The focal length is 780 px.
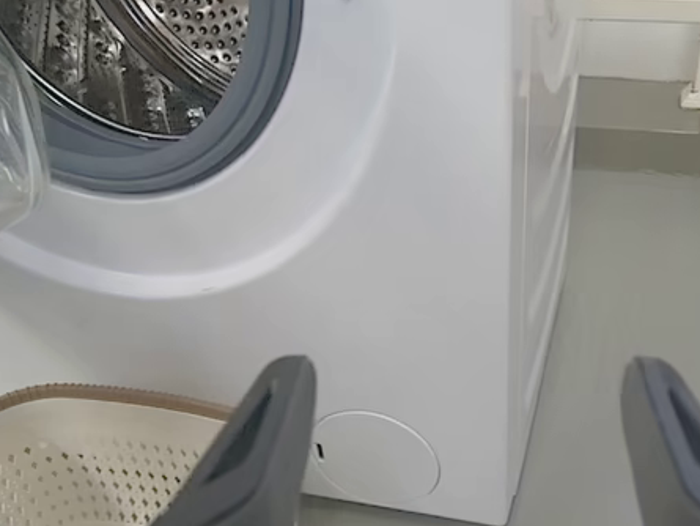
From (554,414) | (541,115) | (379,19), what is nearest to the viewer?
(379,19)

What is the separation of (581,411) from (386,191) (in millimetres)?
383

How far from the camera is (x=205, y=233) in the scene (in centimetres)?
56.2

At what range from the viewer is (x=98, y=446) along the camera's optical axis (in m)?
0.66

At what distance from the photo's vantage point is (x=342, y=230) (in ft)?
1.64

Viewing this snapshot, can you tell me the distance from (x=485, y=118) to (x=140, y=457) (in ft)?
1.34

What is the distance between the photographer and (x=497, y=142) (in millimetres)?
429

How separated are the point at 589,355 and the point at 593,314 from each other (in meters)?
0.07

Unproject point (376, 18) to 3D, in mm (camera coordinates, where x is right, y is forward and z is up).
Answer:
(14, 431, 135)

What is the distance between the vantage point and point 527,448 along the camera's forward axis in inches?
26.76

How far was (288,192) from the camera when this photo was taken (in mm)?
516

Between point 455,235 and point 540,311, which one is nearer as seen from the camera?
point 455,235

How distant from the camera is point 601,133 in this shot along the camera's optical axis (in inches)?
45.46

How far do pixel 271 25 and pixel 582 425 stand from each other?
0.48 meters

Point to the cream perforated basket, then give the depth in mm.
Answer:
(96, 460), 666 mm

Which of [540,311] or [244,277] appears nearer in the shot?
[244,277]

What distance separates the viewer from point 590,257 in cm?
97.0

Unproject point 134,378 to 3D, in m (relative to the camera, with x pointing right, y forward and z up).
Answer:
(-0.172, 0.649, -0.093)
